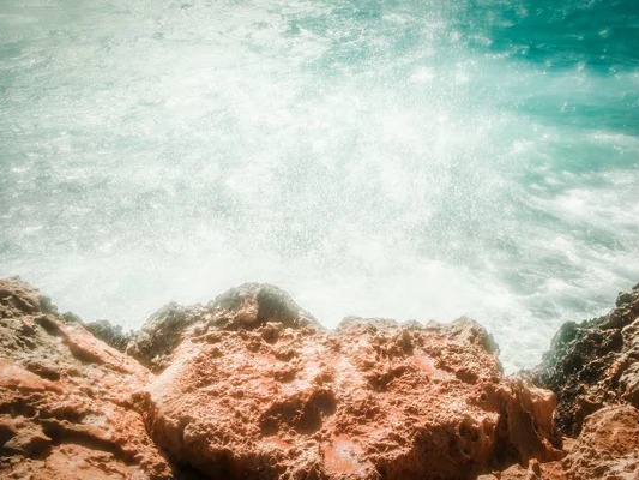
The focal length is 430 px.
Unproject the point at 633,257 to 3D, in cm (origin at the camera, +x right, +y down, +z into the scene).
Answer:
(717, 40, 985)

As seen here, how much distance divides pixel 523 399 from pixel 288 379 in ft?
5.40

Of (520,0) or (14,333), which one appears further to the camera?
(520,0)

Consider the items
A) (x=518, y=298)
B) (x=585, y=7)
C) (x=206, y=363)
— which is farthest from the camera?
(x=585, y=7)

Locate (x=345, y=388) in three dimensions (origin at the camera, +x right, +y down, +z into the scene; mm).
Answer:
(166, 932, 2724)

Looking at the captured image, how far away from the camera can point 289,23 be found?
67.5 ft

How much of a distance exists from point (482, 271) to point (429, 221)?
75.9 inches

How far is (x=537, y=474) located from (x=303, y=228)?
8.67 meters

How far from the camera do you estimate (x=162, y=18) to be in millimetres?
20753

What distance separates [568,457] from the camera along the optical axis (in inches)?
102

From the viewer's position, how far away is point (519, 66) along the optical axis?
18.2 metres

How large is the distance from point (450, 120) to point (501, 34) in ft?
29.0

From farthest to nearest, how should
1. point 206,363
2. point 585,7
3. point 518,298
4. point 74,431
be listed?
1. point 585,7
2. point 518,298
3. point 206,363
4. point 74,431

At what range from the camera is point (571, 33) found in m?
19.7

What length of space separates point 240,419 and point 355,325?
3.78 feet

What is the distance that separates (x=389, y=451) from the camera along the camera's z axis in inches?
95.0

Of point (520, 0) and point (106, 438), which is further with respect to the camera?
point (520, 0)

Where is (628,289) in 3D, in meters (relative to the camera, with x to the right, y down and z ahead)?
(6.43, 1.04, 8.98)

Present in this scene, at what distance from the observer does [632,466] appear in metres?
2.24

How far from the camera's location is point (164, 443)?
2416 millimetres

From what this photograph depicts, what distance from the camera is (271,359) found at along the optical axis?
116 inches

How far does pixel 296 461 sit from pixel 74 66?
1900 cm

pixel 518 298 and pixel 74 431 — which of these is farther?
pixel 518 298
